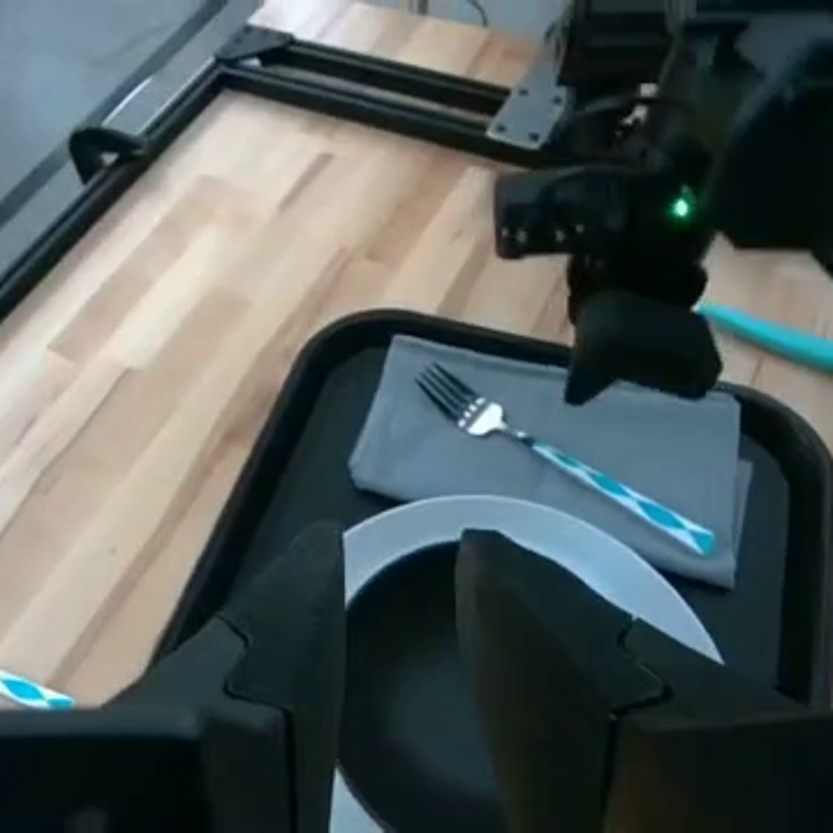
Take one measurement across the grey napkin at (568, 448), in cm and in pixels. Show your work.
Physical size ≈ 24.1 cm
Edge pixels: (376, 397), (745, 496)
Size in the image = √((745 − 376)² + (496 − 397)²) = 382 px
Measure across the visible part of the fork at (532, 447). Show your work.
Physical size ≈ 21.5 cm
Edge pixels: (418, 377), (710, 556)
Size in the image = √((710 − 418)² + (556 − 377)²) = 342 px
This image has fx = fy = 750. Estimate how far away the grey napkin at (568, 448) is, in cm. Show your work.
Distance = focal length × physical size ÷ size in the image = 750 × 24.1 ÷ 382 = 47.3 cm
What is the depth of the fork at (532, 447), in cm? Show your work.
Distance = focal length × physical size ÷ size in the image = 750 × 21.5 ÷ 342 = 47.1 cm
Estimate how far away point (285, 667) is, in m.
0.065
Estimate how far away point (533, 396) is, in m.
0.512
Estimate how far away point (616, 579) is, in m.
0.434
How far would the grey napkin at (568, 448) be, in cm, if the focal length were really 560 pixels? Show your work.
Distance = focal length × physical size ÷ size in the image = 560 × 24.1 ÷ 382 = 35.3 cm
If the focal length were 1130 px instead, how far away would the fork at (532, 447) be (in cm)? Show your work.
Distance = focal length × physical size ÷ size in the image = 1130 × 21.5 ÷ 342 = 71.0 cm
